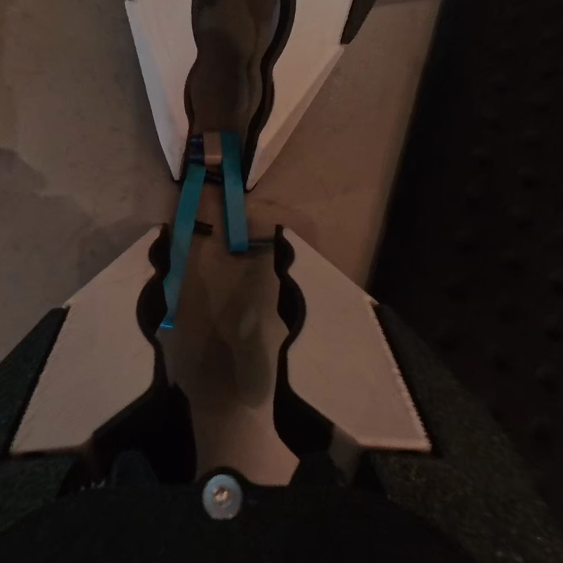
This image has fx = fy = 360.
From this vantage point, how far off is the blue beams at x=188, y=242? It's roughly 5.7 in from the lens.
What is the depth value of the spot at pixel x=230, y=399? Maybe 5.8 in.
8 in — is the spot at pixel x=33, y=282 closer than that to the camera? Yep
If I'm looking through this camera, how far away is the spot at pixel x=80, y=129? 5.6 in, roughly.
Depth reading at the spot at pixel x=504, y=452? About 2.7 in from the camera.
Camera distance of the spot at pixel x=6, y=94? Approximately 5.3 in.
